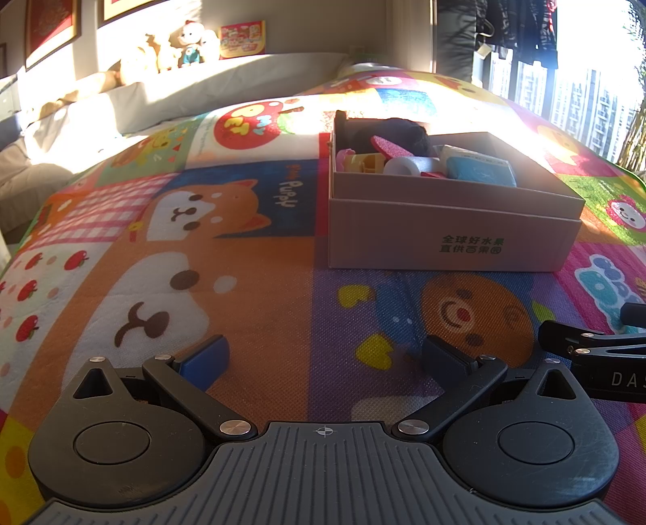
the spot at (510, 487) vs the spot at (232, 74), which is further away
=> spot at (232, 74)
From this vantage point, how far off is the spot at (129, 74)? Answer in cm. Number only.
=> 116.0
For this photo, is the spot at (135, 381) or the spot at (235, 18) closer to the camera?
=> spot at (135, 381)
Find the distance between the spot at (198, 29) and the camera. Answer in cm. Number only.
=> 112.1
I want to know how far the spot at (135, 381) is from the spot at (129, 74). Answer in cm. Number only.
=> 184.9
Not the pixel distance, the real one: how far is the spot at (232, 74) from the spot at (198, 29)? Answer in cm. Number only.
=> 41.4
What is the Euclidean distance between the spot at (510, 487) and the spot at (235, 18)? Answer in cm. Number only.
=> 181.5
